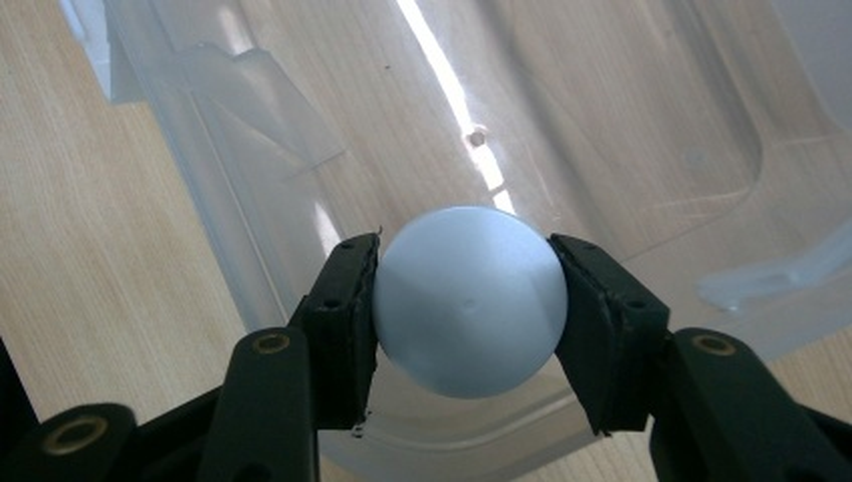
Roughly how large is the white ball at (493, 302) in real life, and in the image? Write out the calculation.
True span ≈ 3.8 cm
Opposite edges: (374, 302), (567, 302)
Span in pixels = 567 − 374 = 193 px
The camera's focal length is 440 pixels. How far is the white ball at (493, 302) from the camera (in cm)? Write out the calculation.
Distance from the camera = focal length × true span ÷ span in pixels = 440 × 3.8 ÷ 193 = 8.7 cm
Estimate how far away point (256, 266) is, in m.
0.185
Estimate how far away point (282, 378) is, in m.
0.062
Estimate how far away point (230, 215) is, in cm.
18.6
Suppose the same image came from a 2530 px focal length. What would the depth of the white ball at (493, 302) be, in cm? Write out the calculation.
Distance from the camera = focal length × true span ÷ span in pixels = 2530 × 3.8 ÷ 193 = 49.8 cm
